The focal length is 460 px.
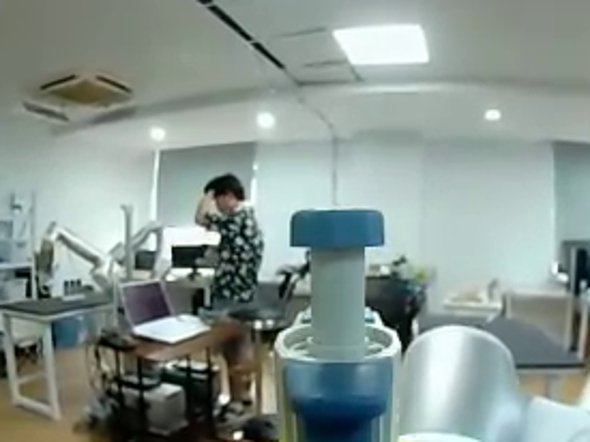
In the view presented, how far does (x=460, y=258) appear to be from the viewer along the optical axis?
4.998m

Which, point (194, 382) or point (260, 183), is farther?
point (260, 183)

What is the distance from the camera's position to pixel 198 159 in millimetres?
6249

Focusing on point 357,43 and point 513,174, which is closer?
point 357,43

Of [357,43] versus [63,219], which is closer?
[357,43]

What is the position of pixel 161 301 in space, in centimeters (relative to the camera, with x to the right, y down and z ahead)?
(-74.1, 43.0, 242.3)

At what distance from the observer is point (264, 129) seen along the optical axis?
532.2 cm

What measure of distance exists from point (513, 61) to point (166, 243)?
4983 mm

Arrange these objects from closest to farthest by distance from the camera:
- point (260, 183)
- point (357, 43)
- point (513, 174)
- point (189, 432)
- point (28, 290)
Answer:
point (189, 432)
point (357, 43)
point (28, 290)
point (513, 174)
point (260, 183)

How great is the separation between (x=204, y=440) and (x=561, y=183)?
15.350 feet

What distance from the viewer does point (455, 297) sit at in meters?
3.741

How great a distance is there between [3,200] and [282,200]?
338.2 centimetres

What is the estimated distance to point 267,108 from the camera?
4.488m

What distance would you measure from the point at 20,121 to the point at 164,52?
2.474 metres

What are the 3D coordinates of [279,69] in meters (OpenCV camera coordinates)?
(-0.140, -1.274, 3.686)

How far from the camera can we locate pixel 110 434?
2.456 m

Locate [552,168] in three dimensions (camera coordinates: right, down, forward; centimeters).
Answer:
(300.8, -69.9, 475.8)

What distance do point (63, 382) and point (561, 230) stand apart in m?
5.412

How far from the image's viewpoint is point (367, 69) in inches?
142.78

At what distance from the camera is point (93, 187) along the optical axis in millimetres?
5573

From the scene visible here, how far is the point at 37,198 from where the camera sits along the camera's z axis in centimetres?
470.0

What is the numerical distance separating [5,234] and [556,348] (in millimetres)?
5063

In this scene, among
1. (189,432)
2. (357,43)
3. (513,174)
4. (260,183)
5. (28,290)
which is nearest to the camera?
(189,432)
